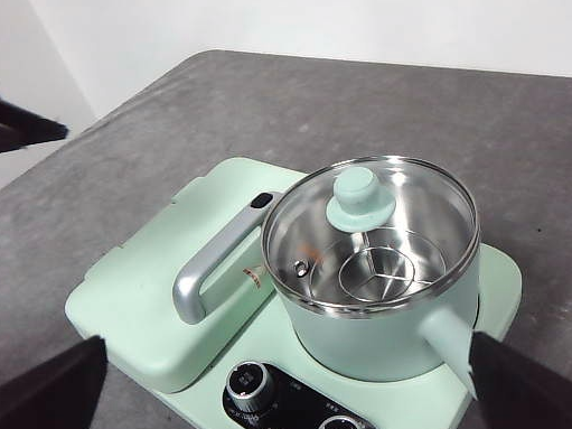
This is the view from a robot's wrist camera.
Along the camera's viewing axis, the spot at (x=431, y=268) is 36.4 centimetres out.
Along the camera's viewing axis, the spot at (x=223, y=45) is 105.1 centimetres out.
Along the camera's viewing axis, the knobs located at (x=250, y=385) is 36.8 centimetres out.
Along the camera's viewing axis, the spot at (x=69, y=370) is 10.3 centimetres out.
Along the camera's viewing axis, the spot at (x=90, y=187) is 77.8 centimetres out.
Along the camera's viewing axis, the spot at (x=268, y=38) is 96.4 centimetres out.
